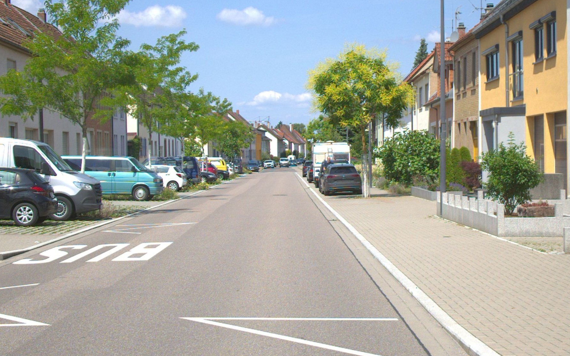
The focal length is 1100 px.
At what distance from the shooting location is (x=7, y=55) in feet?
158

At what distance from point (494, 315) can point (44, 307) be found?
4777 mm

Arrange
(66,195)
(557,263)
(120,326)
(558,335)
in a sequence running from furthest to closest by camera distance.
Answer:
(66,195) → (557,263) → (120,326) → (558,335)

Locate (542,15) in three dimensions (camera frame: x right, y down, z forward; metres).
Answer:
(8.15, -5.12, 34.80)

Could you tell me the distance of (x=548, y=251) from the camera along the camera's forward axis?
17019 millimetres

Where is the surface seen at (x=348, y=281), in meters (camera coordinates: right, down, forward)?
(0.82, 1.34, 14.29)

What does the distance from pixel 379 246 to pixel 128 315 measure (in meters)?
9.52

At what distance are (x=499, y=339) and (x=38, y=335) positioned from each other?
159 inches

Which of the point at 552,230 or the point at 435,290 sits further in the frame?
the point at 552,230

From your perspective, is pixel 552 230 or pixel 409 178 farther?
pixel 409 178

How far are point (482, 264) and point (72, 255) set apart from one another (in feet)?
23.8

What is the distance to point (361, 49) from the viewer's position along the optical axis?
44.9 meters

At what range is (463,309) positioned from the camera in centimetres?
1135

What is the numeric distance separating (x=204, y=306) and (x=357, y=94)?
32.5 metres

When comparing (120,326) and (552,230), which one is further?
(552,230)

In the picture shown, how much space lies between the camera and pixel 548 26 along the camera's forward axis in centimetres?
3419

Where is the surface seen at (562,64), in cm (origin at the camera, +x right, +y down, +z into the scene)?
(807, -327, 3191)

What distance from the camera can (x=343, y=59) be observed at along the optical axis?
45098 millimetres

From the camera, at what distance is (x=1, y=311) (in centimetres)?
1169

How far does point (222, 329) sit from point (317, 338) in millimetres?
946

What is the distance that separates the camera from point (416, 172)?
5516 cm

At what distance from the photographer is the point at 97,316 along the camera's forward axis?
1112 cm

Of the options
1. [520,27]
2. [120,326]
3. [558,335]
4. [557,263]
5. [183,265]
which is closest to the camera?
[558,335]
